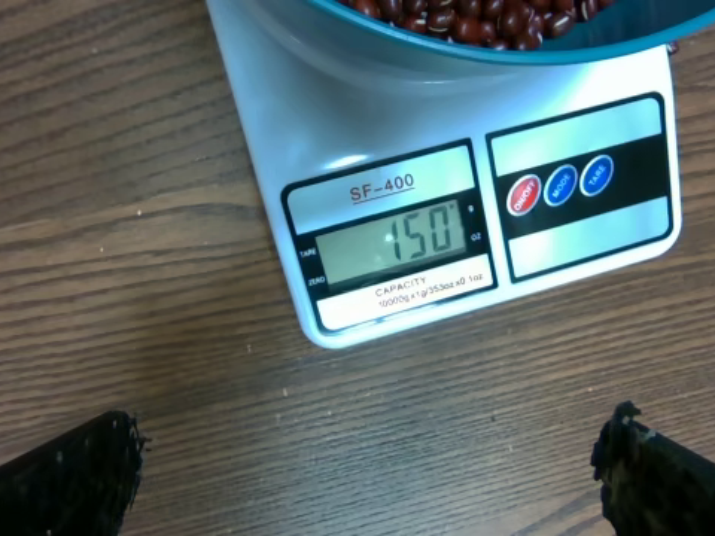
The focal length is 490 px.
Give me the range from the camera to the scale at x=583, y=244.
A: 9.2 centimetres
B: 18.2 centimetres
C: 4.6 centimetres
B: 18.2 centimetres
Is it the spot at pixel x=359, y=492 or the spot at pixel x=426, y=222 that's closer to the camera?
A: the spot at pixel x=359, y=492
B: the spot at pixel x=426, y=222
B: the spot at pixel x=426, y=222
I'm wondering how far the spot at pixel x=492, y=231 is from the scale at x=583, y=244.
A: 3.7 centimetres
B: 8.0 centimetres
A: 3.7 centimetres
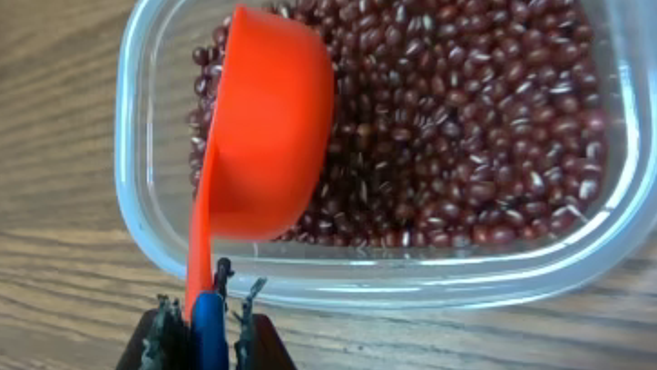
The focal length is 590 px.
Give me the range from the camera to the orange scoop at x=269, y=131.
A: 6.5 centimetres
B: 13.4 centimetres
B: 13.4 centimetres
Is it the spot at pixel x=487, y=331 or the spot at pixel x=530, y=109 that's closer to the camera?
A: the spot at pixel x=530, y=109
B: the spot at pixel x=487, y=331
A: the spot at pixel x=530, y=109
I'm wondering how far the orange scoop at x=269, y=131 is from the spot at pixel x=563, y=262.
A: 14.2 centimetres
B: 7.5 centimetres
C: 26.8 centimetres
B: 7.5 centimetres
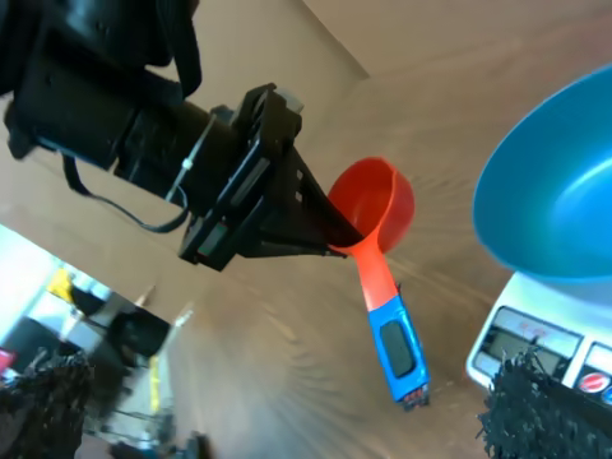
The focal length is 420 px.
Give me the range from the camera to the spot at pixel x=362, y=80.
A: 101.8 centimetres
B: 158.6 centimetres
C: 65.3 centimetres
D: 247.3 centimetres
A: 101.8 centimetres
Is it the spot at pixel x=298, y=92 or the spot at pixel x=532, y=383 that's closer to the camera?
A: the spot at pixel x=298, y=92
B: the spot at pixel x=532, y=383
B: the spot at pixel x=532, y=383
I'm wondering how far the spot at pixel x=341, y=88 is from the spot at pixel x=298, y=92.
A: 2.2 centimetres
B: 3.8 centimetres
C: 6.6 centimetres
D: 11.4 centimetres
D: 11.4 centimetres
